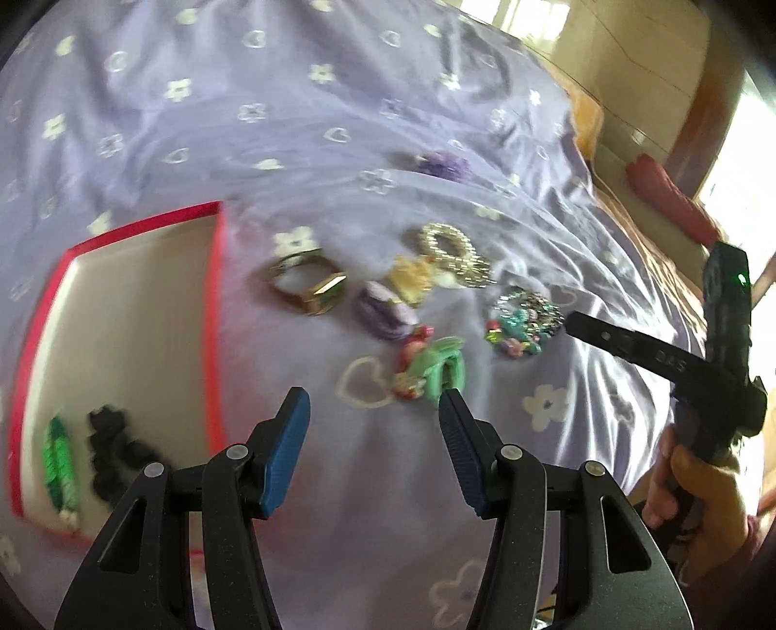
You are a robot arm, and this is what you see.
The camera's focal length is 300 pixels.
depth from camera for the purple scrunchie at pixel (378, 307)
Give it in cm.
22.5 cm
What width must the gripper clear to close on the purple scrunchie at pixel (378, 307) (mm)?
34 mm
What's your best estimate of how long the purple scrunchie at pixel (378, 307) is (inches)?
2.0 in
